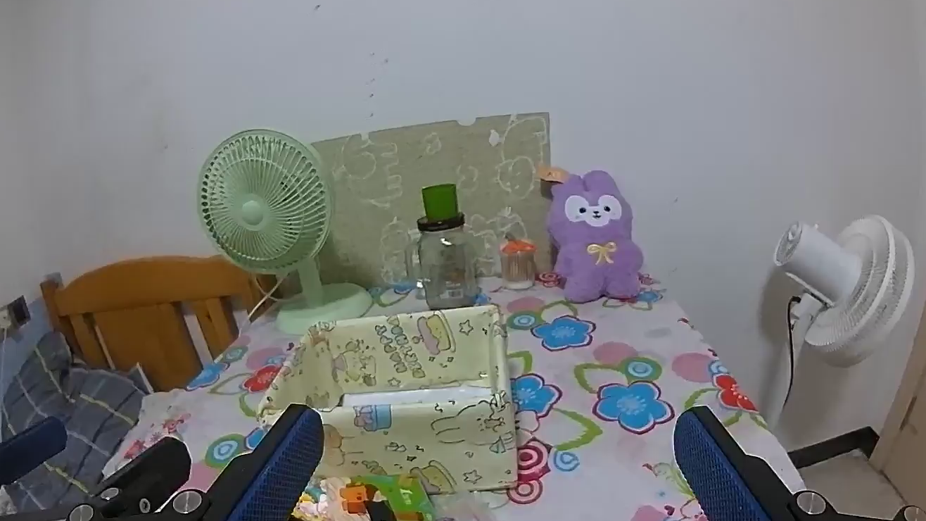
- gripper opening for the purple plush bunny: 4.7 inches
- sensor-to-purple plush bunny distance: 25.5 inches
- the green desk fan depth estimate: 20.1 inches
